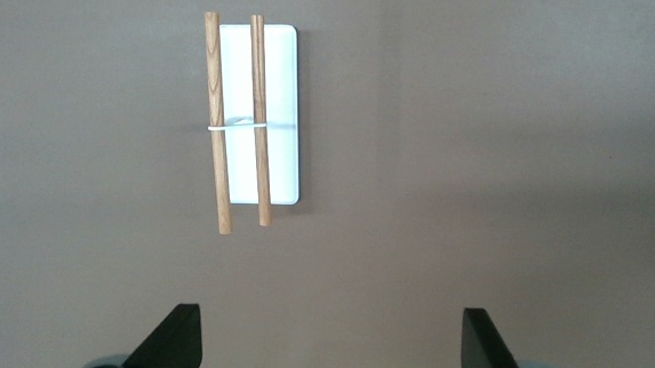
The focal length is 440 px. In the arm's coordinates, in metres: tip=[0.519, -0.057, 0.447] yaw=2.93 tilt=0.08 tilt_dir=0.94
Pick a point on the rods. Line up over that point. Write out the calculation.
Rods: at (261, 117)
Spot straight below the gripper: (363, 159)
Error right in the image: about -0.111 m
Error up in the image: about 0.065 m
Image right, in the arm's axes = (cos(yaw), sin(yaw)) = (cos(2.93), sin(2.93)) = (-0.978, 0.210)
Image up, in the arm's axes = (-sin(yaw), cos(yaw)) = (-0.210, -0.978)
Move = error right * image right + error up * image up = -0.111 * (-0.978, 0.210) + 0.065 * (-0.210, -0.978) = (0.095, -0.087) m
New position = tip + move = (0.519, -0.057) + (0.095, -0.087) = (0.614, -0.144) m
Length of the move = sqrt(0.095^2 + (-0.087)^2) = 0.129 m
Lined up before the move (within 0.02 m)? 0.129 >= 0.02, so no
